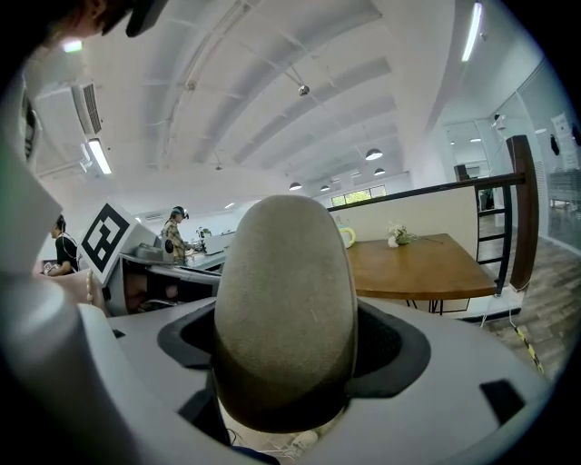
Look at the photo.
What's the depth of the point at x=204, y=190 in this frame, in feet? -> Around 13.4 feet.
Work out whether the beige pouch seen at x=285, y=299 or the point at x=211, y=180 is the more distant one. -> The point at x=211, y=180.
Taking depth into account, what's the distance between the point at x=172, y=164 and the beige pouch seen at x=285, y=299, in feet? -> Around 16.7 feet.
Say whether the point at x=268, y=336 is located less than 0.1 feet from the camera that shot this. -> No.
